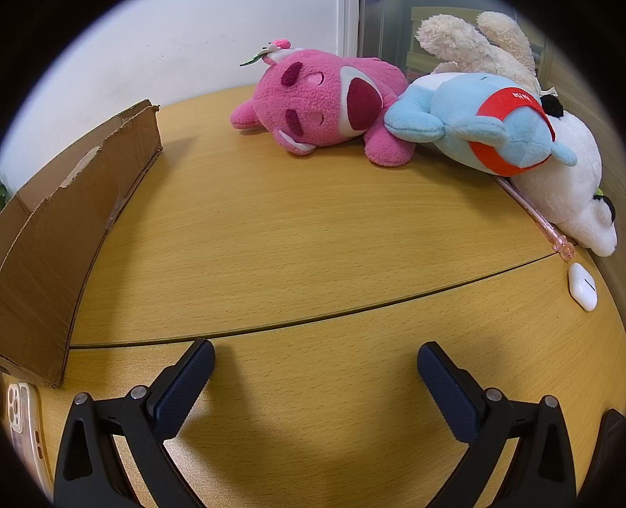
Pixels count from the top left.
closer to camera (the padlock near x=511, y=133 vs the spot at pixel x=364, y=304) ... Not in this picture
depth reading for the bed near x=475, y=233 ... No bed visible
